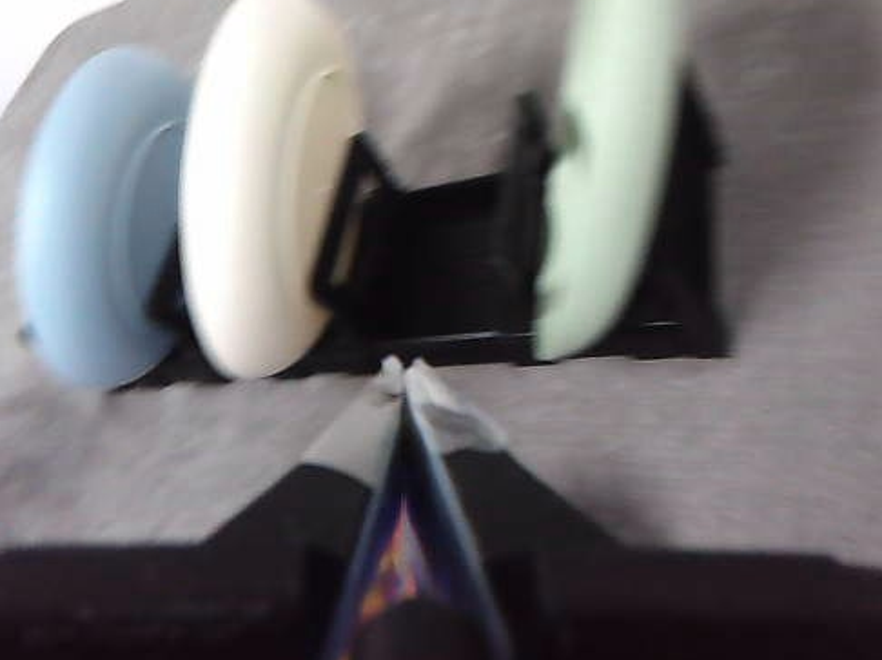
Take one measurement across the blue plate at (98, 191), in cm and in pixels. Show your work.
Physical span ≈ 18.1 cm
Edge pixels: (90, 385), (110, 50)
Apparent span = √((110 − 90)² + (385 − 50)²) = 336 px
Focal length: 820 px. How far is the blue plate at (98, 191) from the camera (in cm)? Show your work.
Depth = focal length × physical span ÷ apparent span = 820 × 18.1 ÷ 336 = 44.2 cm
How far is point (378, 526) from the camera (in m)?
0.099
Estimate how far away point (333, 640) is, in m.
0.073
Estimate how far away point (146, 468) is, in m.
0.489
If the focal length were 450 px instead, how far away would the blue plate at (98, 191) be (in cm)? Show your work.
Depth = focal length × physical span ÷ apparent span = 450 × 18.1 ÷ 336 = 24.2 cm
